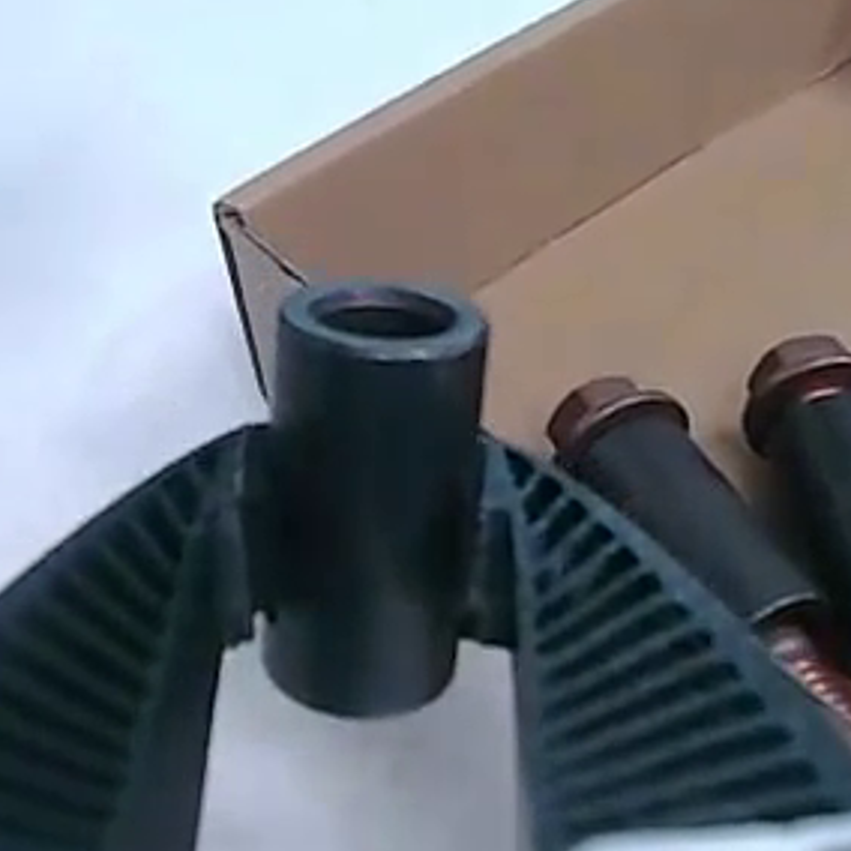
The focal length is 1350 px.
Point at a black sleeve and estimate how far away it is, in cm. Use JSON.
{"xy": [376, 489], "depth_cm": 11.8}
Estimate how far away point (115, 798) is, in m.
0.09
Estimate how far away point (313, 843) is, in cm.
16.0
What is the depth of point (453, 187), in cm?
23.5
